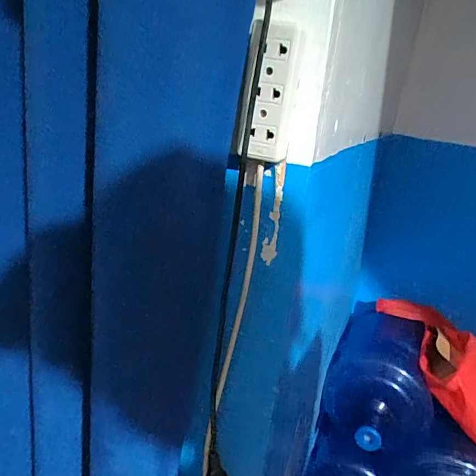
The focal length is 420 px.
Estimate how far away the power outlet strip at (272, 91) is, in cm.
36.5
